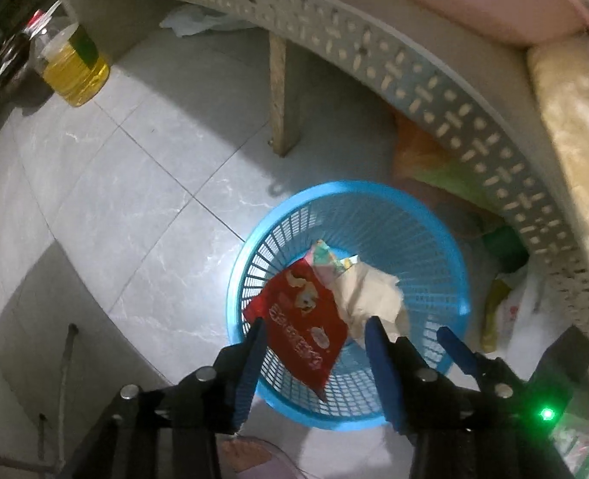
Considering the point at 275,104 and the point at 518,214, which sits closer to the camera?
the point at 518,214

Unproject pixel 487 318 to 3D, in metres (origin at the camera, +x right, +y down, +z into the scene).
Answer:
(0.412, 0.161, 0.437)

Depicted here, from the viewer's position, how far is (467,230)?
46.5 cm

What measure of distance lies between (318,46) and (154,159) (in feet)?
1.424

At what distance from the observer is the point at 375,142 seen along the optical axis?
18.55 inches

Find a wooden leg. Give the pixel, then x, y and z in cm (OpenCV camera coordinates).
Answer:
(282, 100), at (-1.7, -16.8, 28.8)

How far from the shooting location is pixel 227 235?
44.9 cm

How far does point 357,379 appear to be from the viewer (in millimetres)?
333

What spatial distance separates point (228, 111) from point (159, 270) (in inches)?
13.16

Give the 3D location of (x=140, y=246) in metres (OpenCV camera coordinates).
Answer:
(-0.288, 0.008, 0.437)

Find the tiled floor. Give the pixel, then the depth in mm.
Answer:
(111,178), 452 mm

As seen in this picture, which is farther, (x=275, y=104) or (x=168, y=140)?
(x=168, y=140)

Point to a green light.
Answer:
(546,413)

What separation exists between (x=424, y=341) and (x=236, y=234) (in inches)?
13.47

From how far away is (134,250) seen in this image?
43.5cm

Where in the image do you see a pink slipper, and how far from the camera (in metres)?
(265,475), 0.344 metres

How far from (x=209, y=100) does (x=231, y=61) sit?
0.392 feet

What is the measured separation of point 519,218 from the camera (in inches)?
5.45

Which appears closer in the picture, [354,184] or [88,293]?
[354,184]

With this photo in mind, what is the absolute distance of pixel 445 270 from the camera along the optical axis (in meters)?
0.260

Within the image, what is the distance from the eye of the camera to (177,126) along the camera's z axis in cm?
47.3
